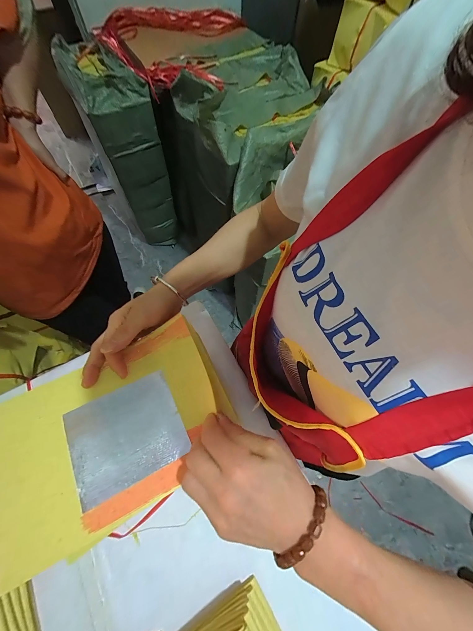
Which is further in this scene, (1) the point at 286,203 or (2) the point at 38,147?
(2) the point at 38,147

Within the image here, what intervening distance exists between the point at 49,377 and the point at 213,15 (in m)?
1.767

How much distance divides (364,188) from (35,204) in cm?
60.2

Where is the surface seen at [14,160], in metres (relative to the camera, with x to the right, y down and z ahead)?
(-0.428, -0.298, 0.459)

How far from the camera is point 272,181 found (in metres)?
0.768

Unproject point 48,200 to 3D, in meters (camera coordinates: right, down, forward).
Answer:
(-0.404, -0.247, 0.512)

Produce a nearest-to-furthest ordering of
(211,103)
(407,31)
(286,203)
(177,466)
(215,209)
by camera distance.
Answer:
(407,31)
(177,466)
(286,203)
(211,103)
(215,209)

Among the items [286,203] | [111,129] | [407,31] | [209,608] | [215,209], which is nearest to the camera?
[407,31]

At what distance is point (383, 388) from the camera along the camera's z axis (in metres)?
0.154

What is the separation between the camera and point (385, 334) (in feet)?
0.509

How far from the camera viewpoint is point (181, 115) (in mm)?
882

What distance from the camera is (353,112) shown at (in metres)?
0.171

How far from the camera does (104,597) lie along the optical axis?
0.310 meters

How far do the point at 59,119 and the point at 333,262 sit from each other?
2.665m

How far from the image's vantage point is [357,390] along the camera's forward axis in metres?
0.161

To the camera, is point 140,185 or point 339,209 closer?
point 339,209

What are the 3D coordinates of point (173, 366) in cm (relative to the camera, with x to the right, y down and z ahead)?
(-6.9, 5.6, 26.4)

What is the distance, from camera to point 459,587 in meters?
0.175

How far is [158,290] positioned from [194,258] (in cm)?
6.7

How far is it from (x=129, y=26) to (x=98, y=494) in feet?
5.938

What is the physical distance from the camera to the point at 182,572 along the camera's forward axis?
0.322 metres

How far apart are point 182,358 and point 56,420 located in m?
0.142

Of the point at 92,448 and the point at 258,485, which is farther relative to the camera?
the point at 92,448
